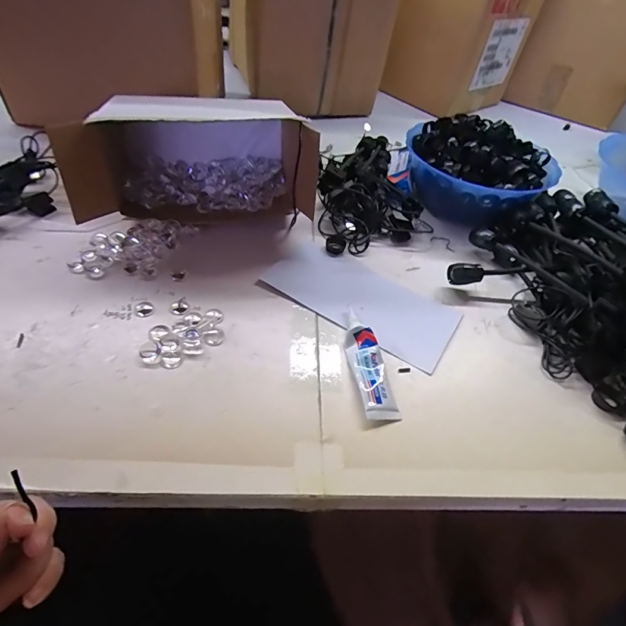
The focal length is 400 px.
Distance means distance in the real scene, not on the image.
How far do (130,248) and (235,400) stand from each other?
0.851ft

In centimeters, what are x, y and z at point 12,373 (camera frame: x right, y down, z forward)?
(-28.7, 5.8, 38.1)

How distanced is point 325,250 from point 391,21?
564 millimetres

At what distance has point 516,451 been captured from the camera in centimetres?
37.8

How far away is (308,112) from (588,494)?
0.82m

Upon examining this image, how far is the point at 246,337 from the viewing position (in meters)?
0.44

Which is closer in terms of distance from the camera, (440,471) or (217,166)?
(440,471)

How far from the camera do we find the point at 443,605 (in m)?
0.89

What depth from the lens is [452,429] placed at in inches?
15.59

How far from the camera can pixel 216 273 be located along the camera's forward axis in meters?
0.51

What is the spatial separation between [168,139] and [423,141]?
1.317 feet

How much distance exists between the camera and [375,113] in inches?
36.35

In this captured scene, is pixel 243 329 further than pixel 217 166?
No

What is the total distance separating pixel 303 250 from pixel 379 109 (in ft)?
1.81

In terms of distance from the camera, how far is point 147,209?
22.09 inches

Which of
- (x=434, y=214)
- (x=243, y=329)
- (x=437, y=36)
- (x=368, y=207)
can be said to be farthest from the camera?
(x=437, y=36)

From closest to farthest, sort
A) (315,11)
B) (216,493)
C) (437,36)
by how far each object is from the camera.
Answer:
(216,493) → (315,11) → (437,36)

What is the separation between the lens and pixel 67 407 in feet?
1.20

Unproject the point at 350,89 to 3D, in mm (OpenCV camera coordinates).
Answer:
(81, -485, 865)

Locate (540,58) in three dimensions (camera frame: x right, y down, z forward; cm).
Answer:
(58.1, -65.1, 101.8)

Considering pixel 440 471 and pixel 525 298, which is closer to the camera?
pixel 440 471

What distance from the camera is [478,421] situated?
403 mm

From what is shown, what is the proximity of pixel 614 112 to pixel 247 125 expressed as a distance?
99.5cm
